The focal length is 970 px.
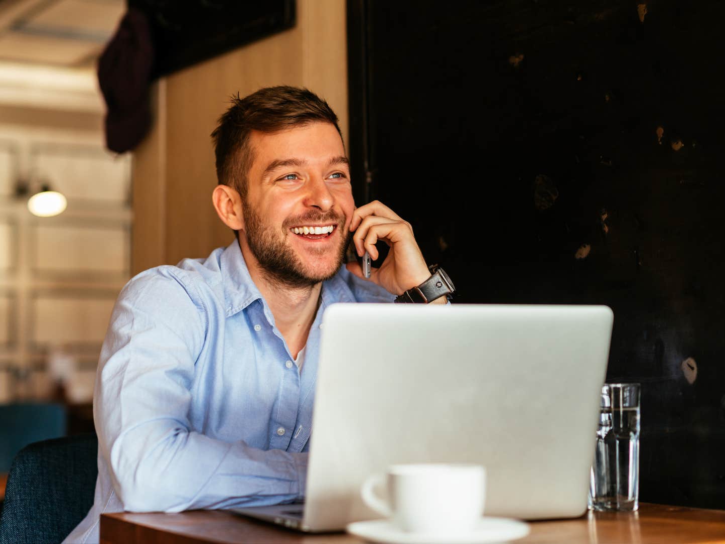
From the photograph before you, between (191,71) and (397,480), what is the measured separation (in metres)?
2.19

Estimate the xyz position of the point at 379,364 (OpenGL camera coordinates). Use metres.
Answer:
(0.02, -0.10, -1.07)

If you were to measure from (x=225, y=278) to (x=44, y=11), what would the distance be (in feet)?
17.4

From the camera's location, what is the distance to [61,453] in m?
1.77

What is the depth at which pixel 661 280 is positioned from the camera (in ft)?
5.52

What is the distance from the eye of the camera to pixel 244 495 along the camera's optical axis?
4.62 feet

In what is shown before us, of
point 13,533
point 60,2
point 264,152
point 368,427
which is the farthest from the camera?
point 60,2

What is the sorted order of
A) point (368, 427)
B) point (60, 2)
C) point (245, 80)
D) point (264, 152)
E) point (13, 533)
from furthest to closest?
point (60, 2), point (245, 80), point (264, 152), point (13, 533), point (368, 427)

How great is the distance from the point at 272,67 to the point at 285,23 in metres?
0.13

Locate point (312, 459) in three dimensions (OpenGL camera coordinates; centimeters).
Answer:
(-5, -21, -107)

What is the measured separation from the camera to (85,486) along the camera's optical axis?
1789 mm

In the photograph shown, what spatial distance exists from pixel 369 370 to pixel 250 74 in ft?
5.74

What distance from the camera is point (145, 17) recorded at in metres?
3.08

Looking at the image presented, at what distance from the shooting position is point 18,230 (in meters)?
8.67

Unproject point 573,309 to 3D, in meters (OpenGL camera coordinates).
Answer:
(0.25, -0.04, -1.17)

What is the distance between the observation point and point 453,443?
1.14 m

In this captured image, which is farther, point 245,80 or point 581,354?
point 245,80

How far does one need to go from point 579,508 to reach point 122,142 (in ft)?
7.33

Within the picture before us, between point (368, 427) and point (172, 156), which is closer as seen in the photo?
point (368, 427)

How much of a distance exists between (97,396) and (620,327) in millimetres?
912

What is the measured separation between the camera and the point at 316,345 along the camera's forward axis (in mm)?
1963

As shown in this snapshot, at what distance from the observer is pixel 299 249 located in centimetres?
196

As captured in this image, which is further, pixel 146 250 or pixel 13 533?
pixel 146 250
